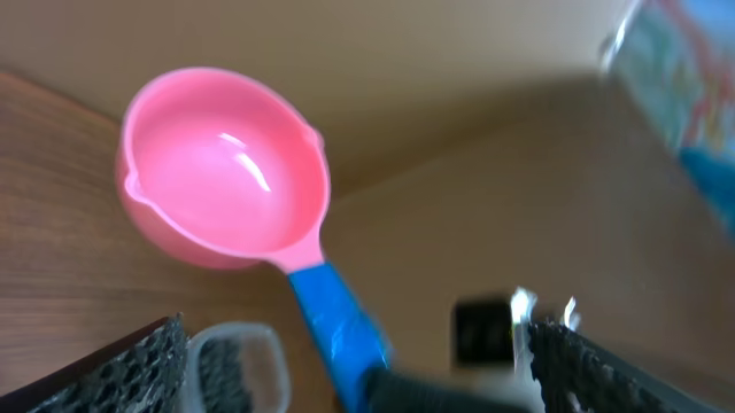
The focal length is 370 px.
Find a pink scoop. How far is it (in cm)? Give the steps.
Pixel: (221, 143)
Opposite edges: (216, 266), (233, 74)
Size in the image = √((233 - 216)² + (266 - 74)²) = 193 px
Real size ≈ 7.4 cm
Depth = focal length × real size / size in the image = 370 × 7.4 / 193 = 14.2 cm
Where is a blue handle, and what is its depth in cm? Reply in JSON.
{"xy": [346, 333], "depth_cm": 13.3}
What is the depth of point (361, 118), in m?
0.63
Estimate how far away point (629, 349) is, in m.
0.67
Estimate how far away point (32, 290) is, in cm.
31.6
